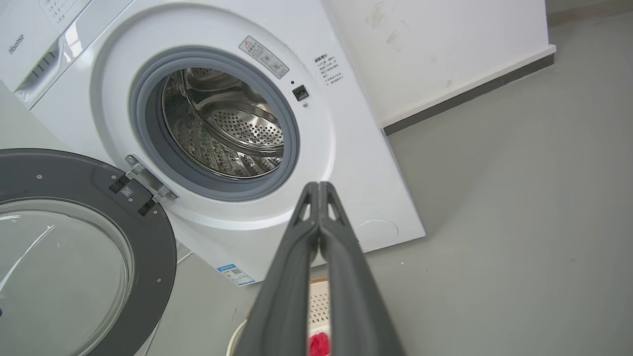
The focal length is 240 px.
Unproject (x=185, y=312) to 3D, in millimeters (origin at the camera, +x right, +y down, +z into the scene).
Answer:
(-500, 525, 936)

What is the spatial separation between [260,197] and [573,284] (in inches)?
25.75

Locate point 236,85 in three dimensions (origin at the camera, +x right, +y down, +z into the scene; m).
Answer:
(-0.260, -0.305, 0.813)

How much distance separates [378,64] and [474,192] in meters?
0.58

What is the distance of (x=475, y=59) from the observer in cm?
89.6

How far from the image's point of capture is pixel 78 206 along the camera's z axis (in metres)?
0.45

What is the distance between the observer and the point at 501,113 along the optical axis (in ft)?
2.77

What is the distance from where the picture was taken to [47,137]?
0.51m

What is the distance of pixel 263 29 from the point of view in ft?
1.23

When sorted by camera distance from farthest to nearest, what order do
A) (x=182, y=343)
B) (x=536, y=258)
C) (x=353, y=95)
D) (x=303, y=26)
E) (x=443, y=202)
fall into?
(x=182, y=343) > (x=443, y=202) > (x=536, y=258) > (x=353, y=95) > (x=303, y=26)

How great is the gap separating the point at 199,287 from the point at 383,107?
106.9cm

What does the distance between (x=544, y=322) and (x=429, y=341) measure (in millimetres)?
204

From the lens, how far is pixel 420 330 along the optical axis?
1.665 ft

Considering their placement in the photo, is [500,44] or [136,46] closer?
[136,46]

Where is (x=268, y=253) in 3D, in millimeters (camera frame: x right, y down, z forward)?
(-129, 217, 696)

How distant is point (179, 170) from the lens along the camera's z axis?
0.58 m

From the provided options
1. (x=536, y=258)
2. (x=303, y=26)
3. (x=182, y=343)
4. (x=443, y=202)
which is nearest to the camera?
(x=303, y=26)

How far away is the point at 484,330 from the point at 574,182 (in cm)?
42.0

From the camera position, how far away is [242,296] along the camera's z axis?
2.737 feet

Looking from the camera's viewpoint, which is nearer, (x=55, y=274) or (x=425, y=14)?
(x=55, y=274)

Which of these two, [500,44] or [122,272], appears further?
[500,44]

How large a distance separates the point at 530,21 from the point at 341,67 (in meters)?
0.91

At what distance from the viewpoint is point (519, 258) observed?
19.96 inches
